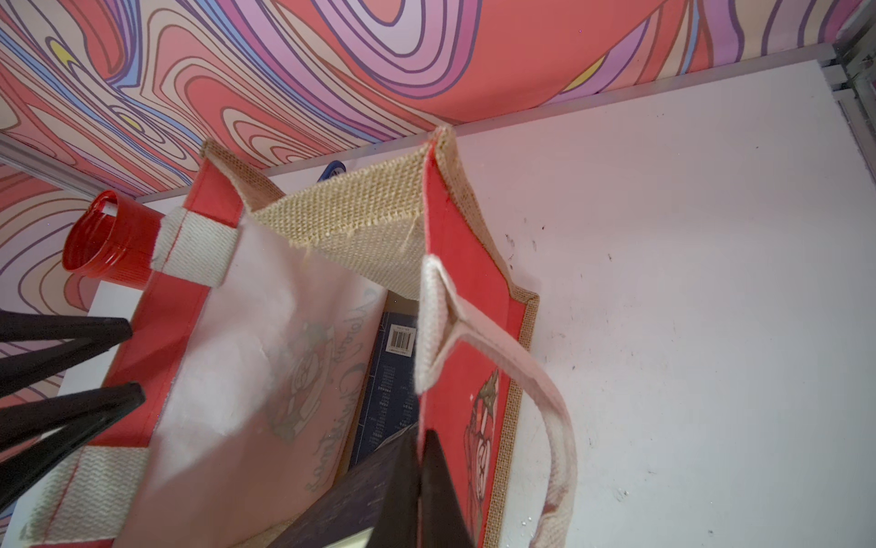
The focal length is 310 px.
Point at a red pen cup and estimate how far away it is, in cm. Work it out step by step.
Position in the image: (111, 238)
Edges: (102, 280), (122, 194)
Span in the image = sqrt((122 - 102)^2 + (280 - 194)^2) = 88 px
Real span ≈ 10.7 cm
Depth = focal length * real span / span in the image = 310 * 10.7 / 88 = 37.7 cm
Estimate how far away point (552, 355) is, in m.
0.307
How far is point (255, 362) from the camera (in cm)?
23.8
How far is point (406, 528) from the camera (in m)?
0.061
